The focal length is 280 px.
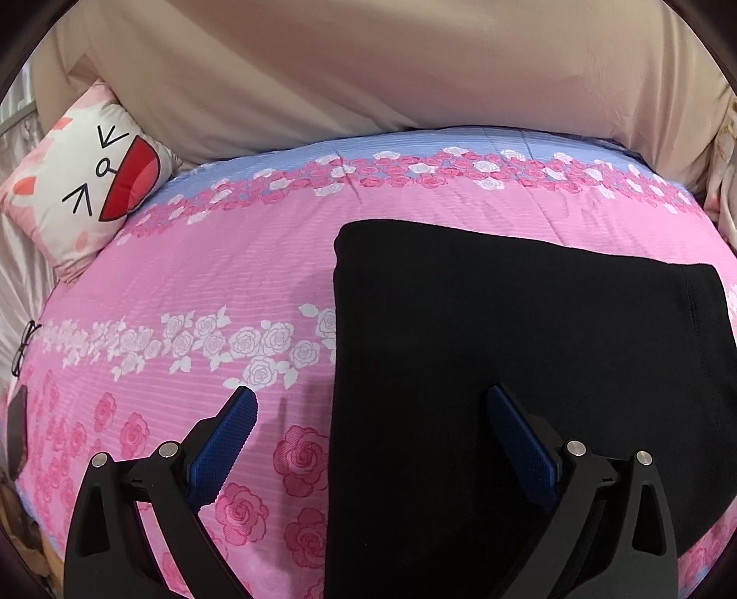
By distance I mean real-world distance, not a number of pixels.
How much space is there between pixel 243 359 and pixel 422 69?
0.40 m

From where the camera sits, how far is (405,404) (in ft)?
0.40

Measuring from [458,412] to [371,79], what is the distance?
42.0cm

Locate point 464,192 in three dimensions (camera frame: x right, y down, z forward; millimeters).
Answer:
(102, -126, 279)

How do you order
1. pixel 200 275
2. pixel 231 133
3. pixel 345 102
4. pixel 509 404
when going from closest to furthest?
pixel 509 404
pixel 200 275
pixel 345 102
pixel 231 133

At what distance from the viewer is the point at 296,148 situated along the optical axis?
43.8 cm

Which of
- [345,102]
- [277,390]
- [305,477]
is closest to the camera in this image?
[305,477]

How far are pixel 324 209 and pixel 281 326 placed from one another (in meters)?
0.15

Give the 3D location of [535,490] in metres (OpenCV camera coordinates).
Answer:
(0.052, 0.056, 0.065)

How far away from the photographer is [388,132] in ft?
1.38

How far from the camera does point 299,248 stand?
0.799 feet

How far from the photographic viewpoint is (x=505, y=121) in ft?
1.17

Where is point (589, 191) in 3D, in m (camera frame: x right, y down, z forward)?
(0.292, -0.157, 0.272)

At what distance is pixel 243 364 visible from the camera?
17.1cm

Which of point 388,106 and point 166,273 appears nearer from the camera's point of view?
point 166,273

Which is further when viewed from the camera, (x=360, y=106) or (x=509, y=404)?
(x=360, y=106)

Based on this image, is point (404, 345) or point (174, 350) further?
point (174, 350)

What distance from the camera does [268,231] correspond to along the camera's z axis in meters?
0.27

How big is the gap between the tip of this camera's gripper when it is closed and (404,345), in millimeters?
25

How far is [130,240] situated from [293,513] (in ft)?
1.60

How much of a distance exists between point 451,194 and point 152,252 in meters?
0.38

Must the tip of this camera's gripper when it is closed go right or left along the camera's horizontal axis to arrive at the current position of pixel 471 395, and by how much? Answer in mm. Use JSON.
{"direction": "right", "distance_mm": 47}

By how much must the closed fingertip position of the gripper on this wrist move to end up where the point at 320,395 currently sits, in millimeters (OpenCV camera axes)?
(-27, 13, 22)

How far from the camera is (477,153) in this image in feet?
1.16

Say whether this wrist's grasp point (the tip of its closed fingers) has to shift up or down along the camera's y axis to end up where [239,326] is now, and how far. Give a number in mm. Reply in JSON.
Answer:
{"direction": "up", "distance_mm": 22}

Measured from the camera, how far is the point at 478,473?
98 mm

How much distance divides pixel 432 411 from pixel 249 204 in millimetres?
326
